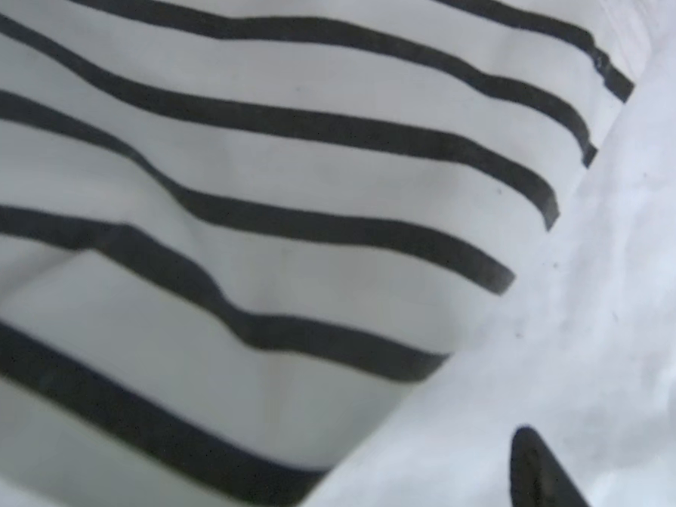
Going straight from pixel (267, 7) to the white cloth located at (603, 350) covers 4.7 in.
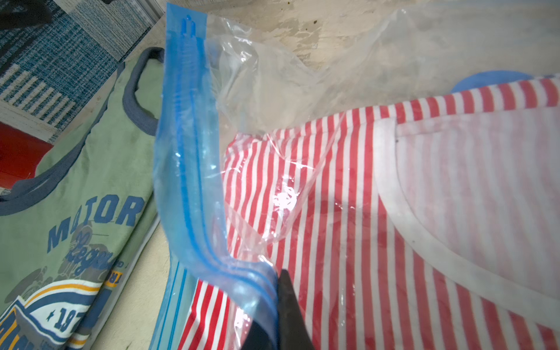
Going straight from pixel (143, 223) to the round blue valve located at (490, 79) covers 12.4 in.
